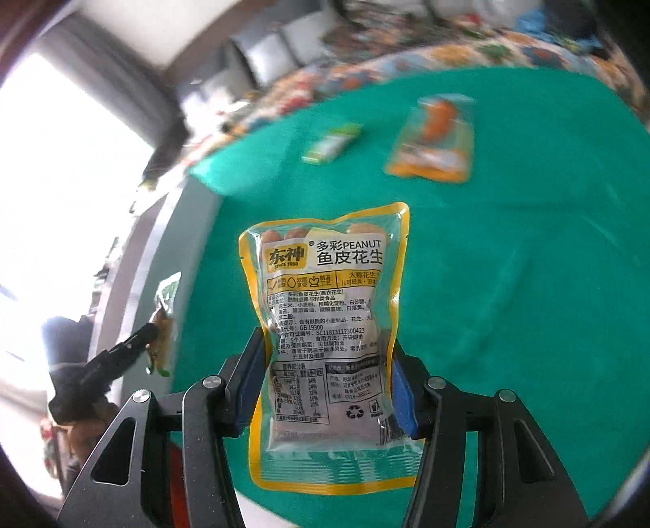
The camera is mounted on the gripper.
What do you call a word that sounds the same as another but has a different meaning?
A homophone
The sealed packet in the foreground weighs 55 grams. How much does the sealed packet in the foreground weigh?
The sealed packet weighs 55 grams.
Please report the distance between the lens and the spot at pixel <206, 246>. Reply in plain English.
It's about 45.8 centimetres away.
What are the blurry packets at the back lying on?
The green cloth
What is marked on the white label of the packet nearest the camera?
It is covered in dark printed Chinese text, with a recycling symbol near the bottom.
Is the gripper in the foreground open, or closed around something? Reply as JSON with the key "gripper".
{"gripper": "closed around something"}
